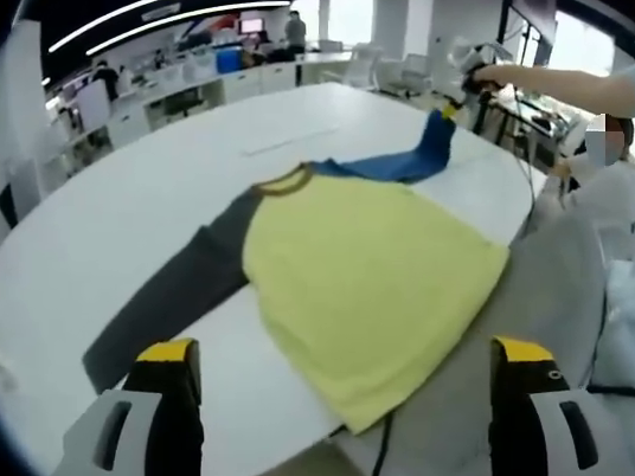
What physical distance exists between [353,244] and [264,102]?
89.7 cm

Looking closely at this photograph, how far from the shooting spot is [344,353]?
25.9cm

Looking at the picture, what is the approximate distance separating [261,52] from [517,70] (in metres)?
2.600

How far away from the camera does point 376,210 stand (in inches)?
16.93

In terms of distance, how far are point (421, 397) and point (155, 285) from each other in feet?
1.281

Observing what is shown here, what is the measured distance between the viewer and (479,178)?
1.697ft

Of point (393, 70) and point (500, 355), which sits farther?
point (393, 70)

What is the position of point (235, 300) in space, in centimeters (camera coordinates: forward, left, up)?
(31.5, 11.0, -8.2)

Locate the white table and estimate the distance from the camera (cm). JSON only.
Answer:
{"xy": [130, 207], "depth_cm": 47.8}

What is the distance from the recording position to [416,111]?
2.877ft

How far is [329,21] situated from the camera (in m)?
4.301

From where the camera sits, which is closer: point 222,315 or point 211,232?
point 222,315

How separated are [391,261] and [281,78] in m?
2.557

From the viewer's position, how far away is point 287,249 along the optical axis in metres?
0.372

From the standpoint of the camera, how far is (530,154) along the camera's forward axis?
1.490 m

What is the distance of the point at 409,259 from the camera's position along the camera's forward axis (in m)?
0.350

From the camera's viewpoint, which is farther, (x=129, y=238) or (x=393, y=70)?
(x=393, y=70)

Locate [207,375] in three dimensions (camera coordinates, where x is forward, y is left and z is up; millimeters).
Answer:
(241, 131, -159)
